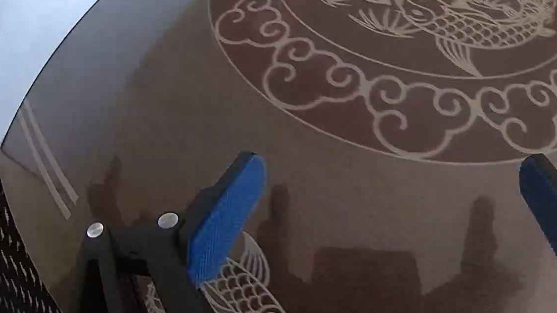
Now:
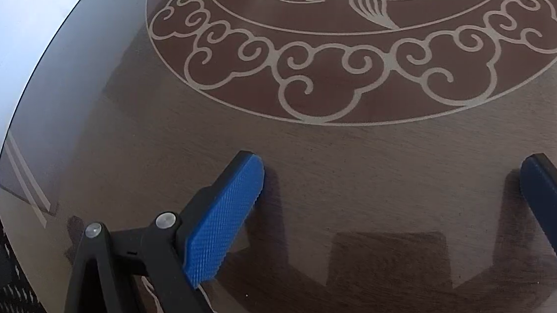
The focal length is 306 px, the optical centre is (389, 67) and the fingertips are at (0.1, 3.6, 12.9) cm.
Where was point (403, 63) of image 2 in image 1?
[486, 110]
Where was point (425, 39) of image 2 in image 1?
[504, 90]
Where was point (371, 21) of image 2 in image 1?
[457, 65]
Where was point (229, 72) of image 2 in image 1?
[318, 95]
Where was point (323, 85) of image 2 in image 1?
[417, 122]
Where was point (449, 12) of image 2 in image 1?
[523, 66]
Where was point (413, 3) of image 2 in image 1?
[492, 53]
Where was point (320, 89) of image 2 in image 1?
[414, 126]
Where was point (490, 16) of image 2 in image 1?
[555, 74]
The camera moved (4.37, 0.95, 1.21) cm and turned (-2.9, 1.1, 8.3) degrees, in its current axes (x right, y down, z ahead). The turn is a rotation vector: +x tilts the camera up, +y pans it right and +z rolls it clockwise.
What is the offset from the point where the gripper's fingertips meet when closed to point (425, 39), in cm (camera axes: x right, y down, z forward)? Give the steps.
Same point in image 1: (504, 90)
Lens distortion: too large to triangulate
Depth by eye ≈ 15.2 cm
Right of the camera = (x − centre x) × depth / focal length = (425 − 389) × 15.2 / 306 = 1.8 cm
Down from the camera = (y − centre y) × depth / focal length = (39 − 67) × 15.2 / 306 = -1.4 cm
Offset = (right, down, depth) − fingertips = (1.8, -1.4, 15.2) − (0.1, 3.6, 12.9) = (1.7, -5.0, 2.3) cm
If I closed now, would that point be between the fingertips? no
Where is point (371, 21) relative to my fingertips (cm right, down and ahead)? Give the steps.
Same point in image 1: (457, 65)
Lens distortion: small
With the camera's turn undone = (457, 65) rotated by (2.9, -1.1, -8.3) degrees = (449, 40)
Parallax in x = 449 − 371 = 78 px
Pixels from centre = 449 − 389 = 60 px
Depth = (focal length × move right − pixels from centre × move ahead) / parallax = (306 × 4.37 − 60 × 1.21) / 78 = (1337.22 − 72.6) / 78 = 1264.62 / 78 = 16.2 cm
Right of the camera = (x − centre x) × depth / focal length = (371 − 389) × 16.2 / 306 = -1.0 cm
Down from the camera = (y − centre y) × depth / focal length = (21 − 67) × 16.2 / 306 = -2.4 cm
Offset = (right, down, depth) − fingertips = (-1.0, -2.4, 16.2) − (0.1, 3.6, 12.9) = (-1.1, -6.0, 3.3) cm
If I closed now, would that point be between the fingertips? no
